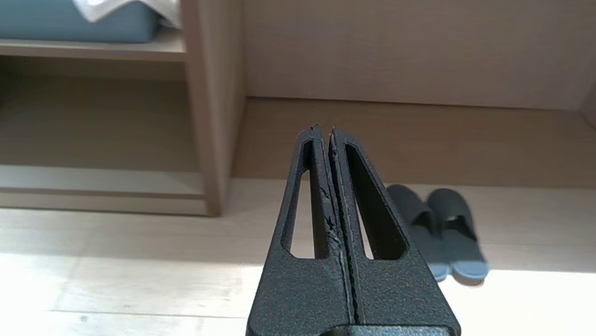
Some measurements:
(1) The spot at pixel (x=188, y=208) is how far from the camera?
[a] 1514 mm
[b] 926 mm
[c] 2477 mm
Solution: b
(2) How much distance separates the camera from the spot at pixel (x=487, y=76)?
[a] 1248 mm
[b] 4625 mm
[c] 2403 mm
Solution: a
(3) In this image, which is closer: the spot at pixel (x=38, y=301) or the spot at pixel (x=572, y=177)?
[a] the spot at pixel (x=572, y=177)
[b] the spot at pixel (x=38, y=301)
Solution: b
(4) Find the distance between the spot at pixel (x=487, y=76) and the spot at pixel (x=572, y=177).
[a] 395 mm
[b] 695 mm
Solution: a
